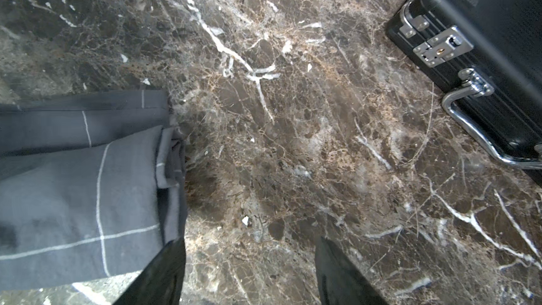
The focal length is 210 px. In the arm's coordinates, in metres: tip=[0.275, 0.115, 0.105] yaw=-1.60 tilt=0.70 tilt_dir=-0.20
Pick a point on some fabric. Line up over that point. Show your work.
Fabric: pixel (68, 207)
Going straight down, the gripper lands at: (233, 213)
Error right in the image ≈ -0.108 m
Error up in the image ≈ 0.011 m
Image right, in the arm's axes = (cos(yaw), sin(yaw)) = (cos(-1.60), sin(-1.60)) = (-0.029, -1.000)
Image up, in the arm's axes = (-sin(yaw), cos(yaw)) = (1.000, -0.029)
Move = error right × image right + error up × image up = -0.108 × (-0.029, -1.000) + 0.011 × (1.000, -0.029) = (0.014, 0.108) m
Target = tip + move = (0.275, 0.115) + (0.014, 0.108) = (0.289, 0.223) m
Distance to move = √(0.014² + 0.108²) = 0.109 m
Already lined up (within 0.02 m)? 0.109 ≥ 0.02, so no
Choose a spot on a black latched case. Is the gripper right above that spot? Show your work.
Black latched case: pixel (471, 22)
Going straight down, the gripper lands at: (233, 213)
Error right in the image ≈ 0.206 m
Error up in the image ≈ 0.156 m
Image right, in the arm's axes = (cos(yaw), sin(yaw)) = (cos(-1.60), sin(-1.60)) = (-0.029, -1.000)
Image up, in the arm's axes = (-sin(yaw), cos(yaw)) = (1.000, -0.029)
Move = error right × image right + error up × image up = 0.206 × (-0.029, -1.000) + 0.156 × (1.000, -0.029) = (0.150, -0.211) m
Target = tip + move = (0.275, 0.115) + (0.150, -0.211) = (0.425, -0.096) m
Distance to move = √(0.150² + (-0.211)²) = 0.259 m
Lined up (within 0.02 m)? 0.259 ≥ 0.02, so no
